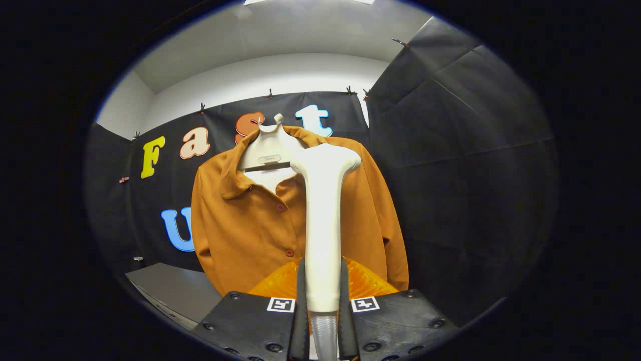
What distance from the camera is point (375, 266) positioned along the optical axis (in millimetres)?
279

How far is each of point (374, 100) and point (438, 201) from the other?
865 millimetres

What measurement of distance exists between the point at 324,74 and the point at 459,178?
1.33 m

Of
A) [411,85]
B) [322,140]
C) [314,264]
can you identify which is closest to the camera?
[314,264]

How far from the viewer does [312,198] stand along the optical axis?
0.470ft

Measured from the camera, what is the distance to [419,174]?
0.66 metres

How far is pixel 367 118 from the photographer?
43.30 inches

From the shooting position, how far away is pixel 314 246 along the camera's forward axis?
12.1cm

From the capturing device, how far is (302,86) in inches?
40.13

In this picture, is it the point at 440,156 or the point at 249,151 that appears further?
the point at 440,156

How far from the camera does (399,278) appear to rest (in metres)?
0.30

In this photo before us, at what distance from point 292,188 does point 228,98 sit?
3.732 ft

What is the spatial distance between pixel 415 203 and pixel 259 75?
1.52 m

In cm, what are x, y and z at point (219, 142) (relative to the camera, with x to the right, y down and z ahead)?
(-64.2, -31.6, 82.4)

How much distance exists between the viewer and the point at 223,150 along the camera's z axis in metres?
0.82

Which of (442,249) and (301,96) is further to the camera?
(301,96)

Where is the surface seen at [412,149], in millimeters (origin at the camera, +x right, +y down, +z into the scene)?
(427, -208, 698)

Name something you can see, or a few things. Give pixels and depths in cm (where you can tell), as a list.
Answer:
- white garment steamer (323, 225): 12.9 cm
- ribbed grey hose (324, 333)
- white hanger (270, 150)
- orange-brown buttoned shirt (250, 225): 28.2 cm
- grey tabletop (170, 288)
